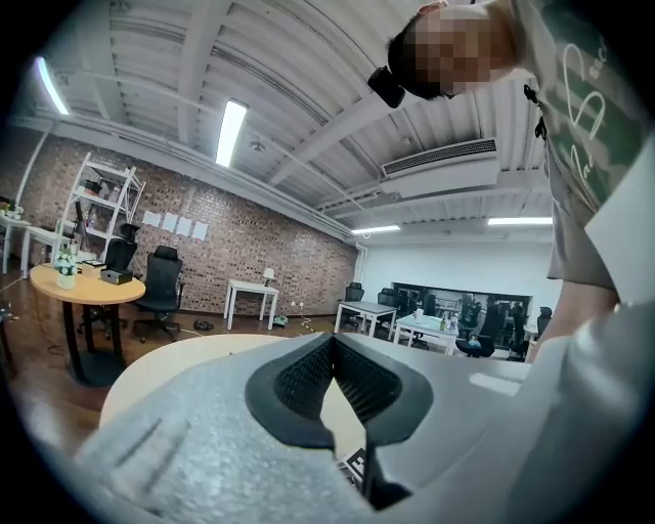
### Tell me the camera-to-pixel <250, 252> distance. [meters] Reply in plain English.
About 2.82 meters from the camera.

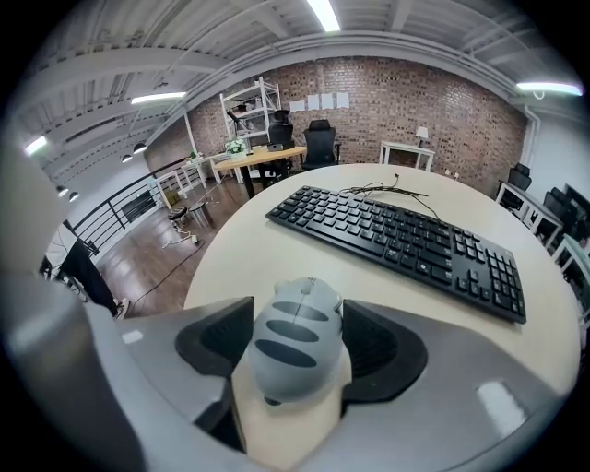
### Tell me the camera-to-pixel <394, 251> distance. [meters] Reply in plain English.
About 0.14 meters from the camera.

